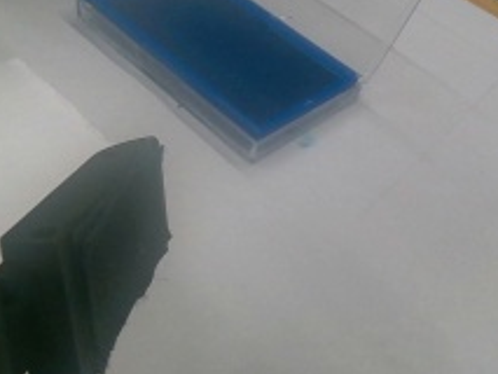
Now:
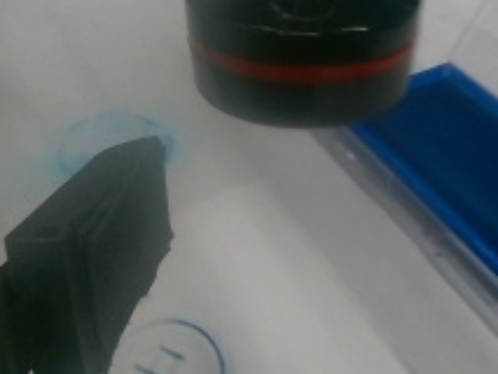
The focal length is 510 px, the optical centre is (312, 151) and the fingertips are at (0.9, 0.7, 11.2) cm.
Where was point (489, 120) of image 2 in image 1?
[232, 8]
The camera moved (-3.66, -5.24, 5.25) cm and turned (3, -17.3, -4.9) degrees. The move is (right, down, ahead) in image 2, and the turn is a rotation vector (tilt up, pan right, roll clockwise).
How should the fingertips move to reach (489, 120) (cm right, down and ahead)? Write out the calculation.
In image 1: (232, 8)
Lens distortion: small
With the camera's turn undone = (232, 8) rotated by (-3, 17.3, 4.9) degrees = (398, 37)
Parallax in x = 398 - 489 = -91 px
Pixels from centre = 398 - 312 = 86 px
Depth = (focal length · move right - pixels from centre · move ahead) / parallax = (510 · (-3.66) - 86 · 5.25) / (-91) = (-1866.6 - 451.5) / (-91) = -2318.1 / (-91) = 25.5 cm
Right of the camera = (x - centre x) · depth / focal length = (489 - 312) · 25.5 / 510 = 8.8 cm
Down from the camera = (y - centre y) · depth / focal length = (120 - 151) · 25.5 / 510 = -1.6 cm
From the fingertips = (right, down, depth) - fingertips = (8.8, -1.6, 25.5) - (0.9, 0.7, 11.2) = (7.9, -2.3, 14.3) cm
Between the fingers? no
